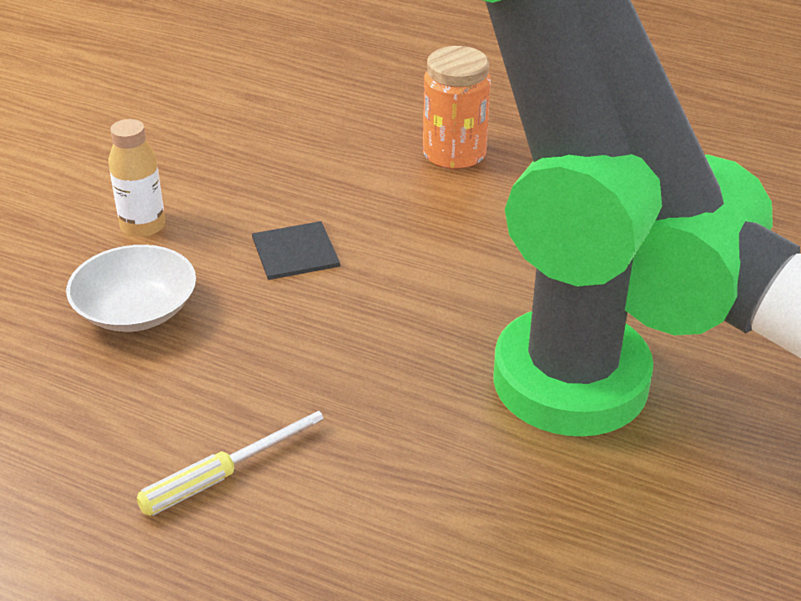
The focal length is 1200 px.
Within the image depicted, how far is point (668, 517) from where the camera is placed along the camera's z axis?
2.891 ft

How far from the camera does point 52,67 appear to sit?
4.585ft

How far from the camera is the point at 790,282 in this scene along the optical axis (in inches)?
33.43

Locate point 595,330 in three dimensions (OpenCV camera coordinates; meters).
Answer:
(0.147, 0.022, 0.904)

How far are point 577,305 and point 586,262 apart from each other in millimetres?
57

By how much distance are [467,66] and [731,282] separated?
0.426 m

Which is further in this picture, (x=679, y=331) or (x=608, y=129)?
(x=679, y=331)

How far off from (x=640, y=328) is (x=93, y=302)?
0.481 metres

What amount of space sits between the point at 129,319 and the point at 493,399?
1.069ft

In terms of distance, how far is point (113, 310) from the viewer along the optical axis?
1053 mm

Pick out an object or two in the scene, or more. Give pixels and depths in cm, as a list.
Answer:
- bottle (135,180): 110.3 cm
- jar (455,107): 118.2 cm

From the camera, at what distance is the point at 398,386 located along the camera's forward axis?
0.987 metres

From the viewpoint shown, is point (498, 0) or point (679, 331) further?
point (679, 331)

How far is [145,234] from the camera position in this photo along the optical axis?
1142mm

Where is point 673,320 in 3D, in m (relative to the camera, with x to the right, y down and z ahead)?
(0.204, 0.015, 0.895)

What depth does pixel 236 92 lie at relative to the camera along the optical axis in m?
1.355

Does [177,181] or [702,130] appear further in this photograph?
[702,130]

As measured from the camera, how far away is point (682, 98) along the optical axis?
1351mm
